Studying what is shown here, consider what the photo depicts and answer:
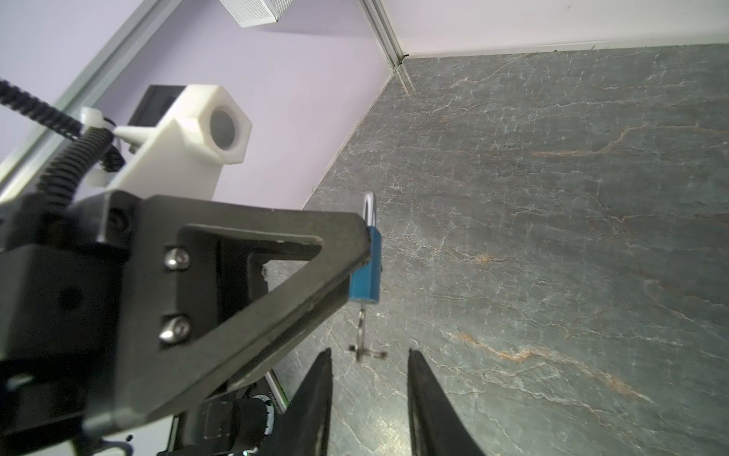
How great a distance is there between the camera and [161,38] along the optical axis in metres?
0.410

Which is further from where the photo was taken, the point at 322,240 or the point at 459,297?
the point at 459,297

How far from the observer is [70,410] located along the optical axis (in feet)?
0.229

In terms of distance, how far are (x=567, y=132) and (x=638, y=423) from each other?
32.1cm

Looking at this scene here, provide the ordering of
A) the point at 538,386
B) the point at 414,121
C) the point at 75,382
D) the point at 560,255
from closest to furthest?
the point at 75,382, the point at 538,386, the point at 560,255, the point at 414,121

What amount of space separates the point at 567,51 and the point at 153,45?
67.3cm

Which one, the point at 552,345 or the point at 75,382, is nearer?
the point at 75,382

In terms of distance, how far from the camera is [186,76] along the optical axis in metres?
0.444

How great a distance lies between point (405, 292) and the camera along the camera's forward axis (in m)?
0.390

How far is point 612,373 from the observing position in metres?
0.244

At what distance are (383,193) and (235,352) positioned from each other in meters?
0.441

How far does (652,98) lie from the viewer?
328 mm

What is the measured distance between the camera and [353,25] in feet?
2.029

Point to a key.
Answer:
(362, 320)

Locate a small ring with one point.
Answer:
(368, 352)

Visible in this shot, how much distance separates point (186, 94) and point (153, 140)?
3.0 centimetres

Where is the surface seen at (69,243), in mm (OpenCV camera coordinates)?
(-89, 7, 76)

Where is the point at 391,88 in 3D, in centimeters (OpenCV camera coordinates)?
(5.8, -31.0, 64.8)

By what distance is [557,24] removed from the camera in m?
0.433
